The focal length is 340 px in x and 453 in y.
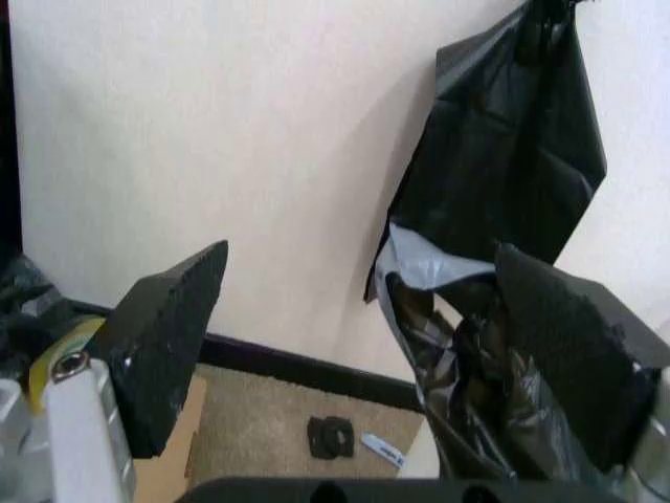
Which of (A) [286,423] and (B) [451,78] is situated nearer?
(B) [451,78]

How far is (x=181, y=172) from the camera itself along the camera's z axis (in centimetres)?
46.6

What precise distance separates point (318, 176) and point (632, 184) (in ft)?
1.72

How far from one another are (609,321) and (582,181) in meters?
0.47

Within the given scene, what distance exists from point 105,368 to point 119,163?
462mm

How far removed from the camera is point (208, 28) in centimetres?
40.3

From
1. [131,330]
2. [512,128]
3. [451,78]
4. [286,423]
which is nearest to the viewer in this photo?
[131,330]

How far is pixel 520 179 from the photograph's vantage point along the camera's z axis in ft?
1.63

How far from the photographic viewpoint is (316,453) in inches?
22.23

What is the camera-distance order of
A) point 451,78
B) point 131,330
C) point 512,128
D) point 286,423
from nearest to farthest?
point 131,330
point 451,78
point 512,128
point 286,423

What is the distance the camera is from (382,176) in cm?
50.8

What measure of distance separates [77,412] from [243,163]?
0.43 m

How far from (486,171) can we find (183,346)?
0.50 meters

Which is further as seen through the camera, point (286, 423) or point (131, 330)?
point (286, 423)

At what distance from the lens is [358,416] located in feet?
2.14

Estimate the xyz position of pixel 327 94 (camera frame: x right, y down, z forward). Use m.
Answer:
(-0.010, -0.157, 0.450)

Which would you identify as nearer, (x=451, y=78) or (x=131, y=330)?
(x=131, y=330)

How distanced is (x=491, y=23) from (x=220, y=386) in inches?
22.82

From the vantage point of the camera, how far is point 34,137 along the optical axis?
425mm

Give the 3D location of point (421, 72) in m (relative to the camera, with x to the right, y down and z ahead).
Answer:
(0.116, -0.180, 0.454)

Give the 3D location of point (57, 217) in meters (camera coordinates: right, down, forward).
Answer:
(-0.390, -0.036, 0.468)

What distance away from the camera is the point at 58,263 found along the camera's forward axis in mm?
495

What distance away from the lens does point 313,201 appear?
20.01 inches
